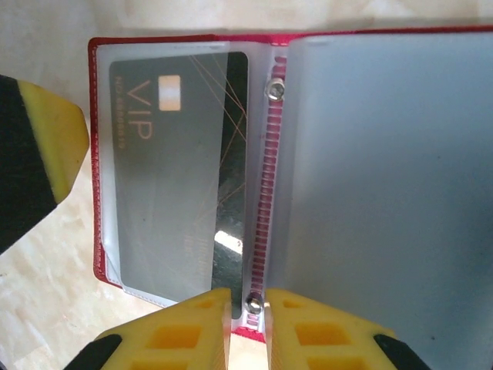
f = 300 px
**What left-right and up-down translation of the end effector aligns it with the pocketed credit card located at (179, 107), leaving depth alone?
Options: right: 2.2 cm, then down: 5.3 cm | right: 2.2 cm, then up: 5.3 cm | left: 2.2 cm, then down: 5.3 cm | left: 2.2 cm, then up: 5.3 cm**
left: 2.2 cm, then up: 5.3 cm

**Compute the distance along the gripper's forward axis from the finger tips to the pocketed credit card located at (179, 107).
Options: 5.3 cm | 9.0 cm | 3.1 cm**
3.1 cm

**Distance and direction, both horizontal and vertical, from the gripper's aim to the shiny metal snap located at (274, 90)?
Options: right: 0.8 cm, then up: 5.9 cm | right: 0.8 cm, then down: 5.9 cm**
right: 0.8 cm, then up: 5.9 cm

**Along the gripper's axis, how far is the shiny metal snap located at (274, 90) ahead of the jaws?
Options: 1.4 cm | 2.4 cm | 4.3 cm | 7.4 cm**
2.4 cm

